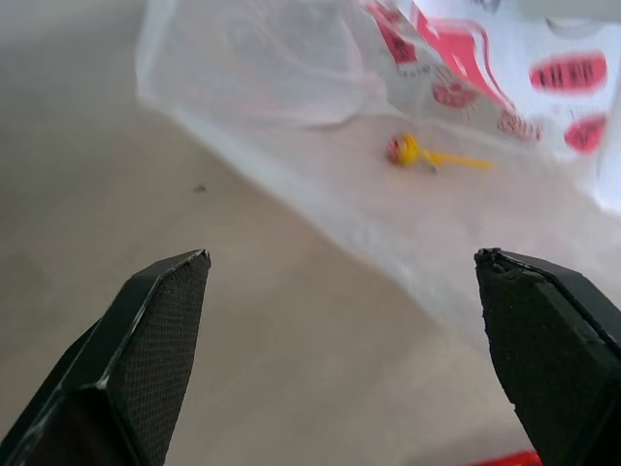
Input: What distance separates the spot at x=166, y=424 from the camera?
Output: 7.2 centimeters.
Input: Depth of the spot at x=165, y=443 from the viewer?
Output: 7.1 centimeters.
Input: How far does the camera sit from the spot at x=136, y=333?
Output: 6.3 centimeters.
Input: the depth at the spot at x=541, y=425?
Output: 7.0 centimeters.
